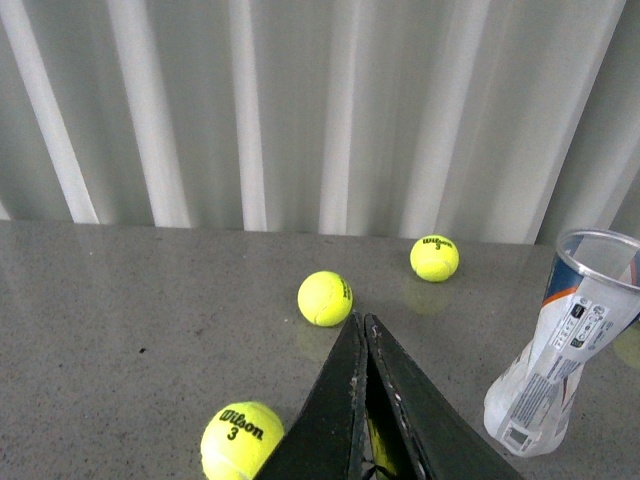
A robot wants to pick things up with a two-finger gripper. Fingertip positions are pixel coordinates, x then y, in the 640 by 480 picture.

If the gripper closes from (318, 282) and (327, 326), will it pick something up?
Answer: Yes

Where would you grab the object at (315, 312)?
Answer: [[293, 299], [357, 303]]

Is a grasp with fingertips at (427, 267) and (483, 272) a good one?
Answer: No

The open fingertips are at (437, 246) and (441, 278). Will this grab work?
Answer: Yes

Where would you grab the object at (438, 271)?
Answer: [[405, 259], [463, 264]]

